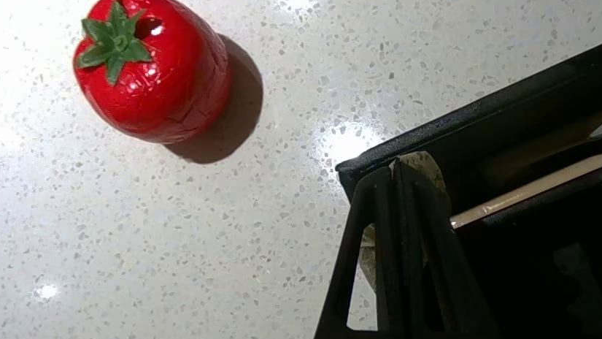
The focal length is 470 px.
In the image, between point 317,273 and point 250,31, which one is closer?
point 317,273

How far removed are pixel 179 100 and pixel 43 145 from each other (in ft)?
0.487

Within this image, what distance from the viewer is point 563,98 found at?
0.152 metres

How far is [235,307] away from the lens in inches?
10.71

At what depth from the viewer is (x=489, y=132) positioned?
6.24 inches

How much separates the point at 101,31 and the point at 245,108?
8.2cm

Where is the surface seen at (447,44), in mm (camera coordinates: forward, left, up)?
(248, -79, 66)

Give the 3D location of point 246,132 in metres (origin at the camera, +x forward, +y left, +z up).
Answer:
(0.283, 0.031, 0.021)

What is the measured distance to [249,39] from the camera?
291mm

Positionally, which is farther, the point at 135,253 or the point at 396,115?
the point at 135,253

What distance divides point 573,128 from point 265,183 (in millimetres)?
164

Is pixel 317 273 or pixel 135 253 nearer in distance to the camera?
pixel 317 273

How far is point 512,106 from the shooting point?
0.483 ft

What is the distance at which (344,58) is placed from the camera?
0.268 m

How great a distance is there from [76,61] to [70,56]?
0.102 meters

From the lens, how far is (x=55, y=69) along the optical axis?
1.115 feet

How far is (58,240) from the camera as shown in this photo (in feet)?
1.056

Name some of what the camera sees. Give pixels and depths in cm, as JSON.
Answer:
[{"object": "grey-green tea bag", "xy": [425, 162], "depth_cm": 13.8}]
